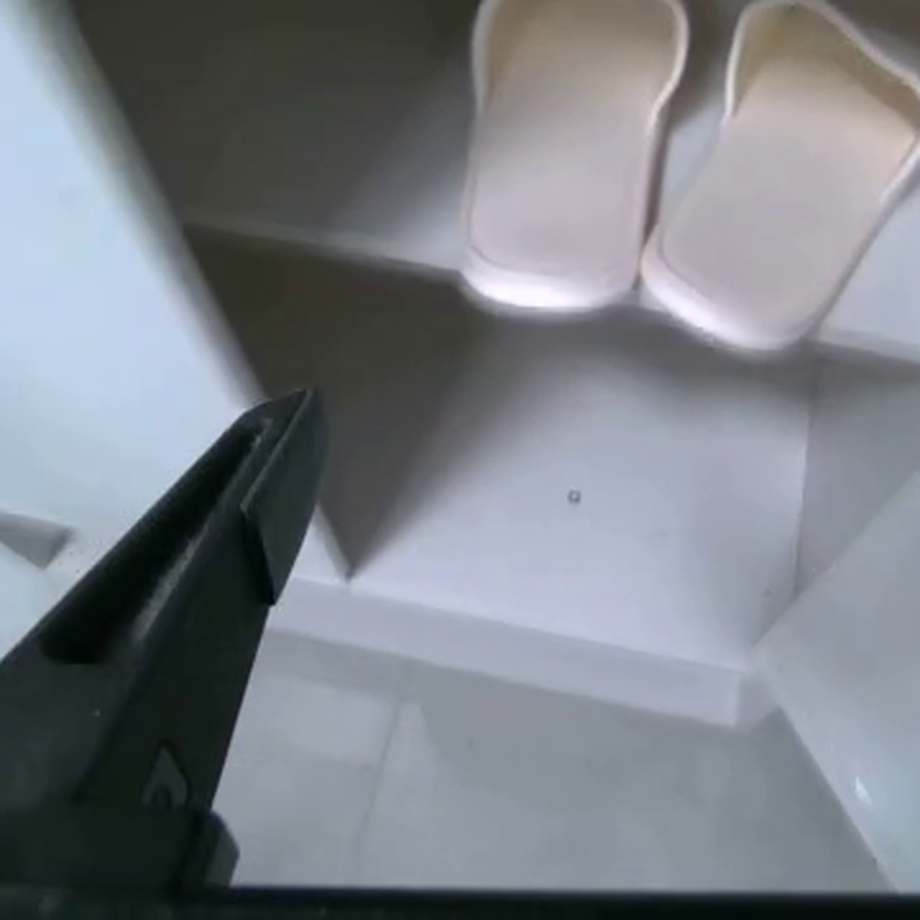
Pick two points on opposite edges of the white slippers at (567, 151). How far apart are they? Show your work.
Actual size: about 7.4 cm
Endpoints: (471, 147), (654, 156)
Apparent size = sqrt((654 - 471)^2 + (156 - 147)^2) = 183 px
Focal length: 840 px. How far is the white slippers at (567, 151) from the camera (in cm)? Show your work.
Depth = focal length * actual size / apparent size = 840 * 7.4 / 183 = 34.0 cm
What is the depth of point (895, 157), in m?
0.333
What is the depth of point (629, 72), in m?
0.349
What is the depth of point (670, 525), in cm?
50.8
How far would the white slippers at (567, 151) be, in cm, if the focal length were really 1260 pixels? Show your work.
Depth = focal length * actual size / apparent size = 1260 * 7.4 / 183 = 51.0 cm
